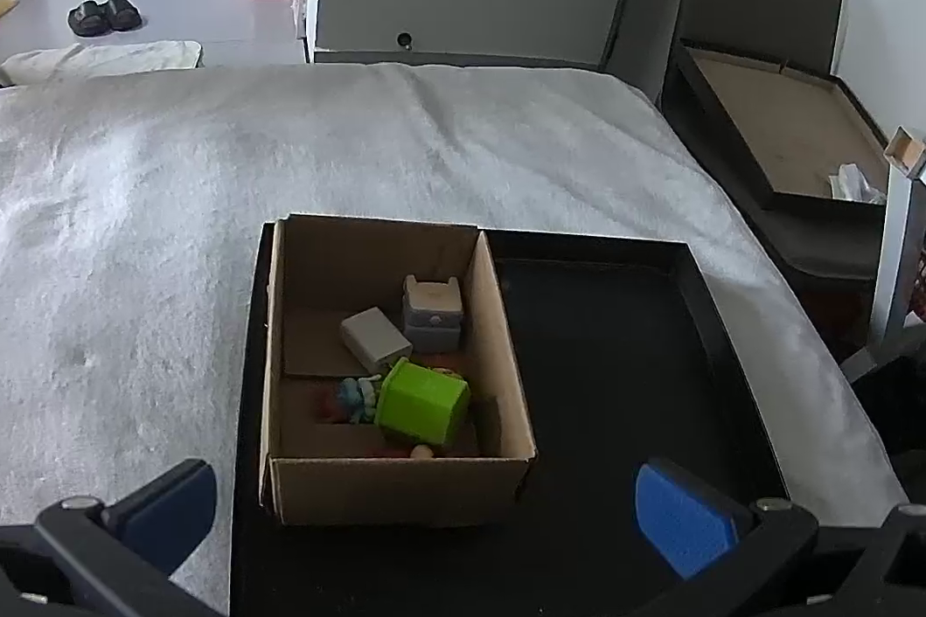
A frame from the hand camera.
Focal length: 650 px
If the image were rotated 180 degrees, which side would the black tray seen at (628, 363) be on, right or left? left
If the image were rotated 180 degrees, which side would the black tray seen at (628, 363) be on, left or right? left
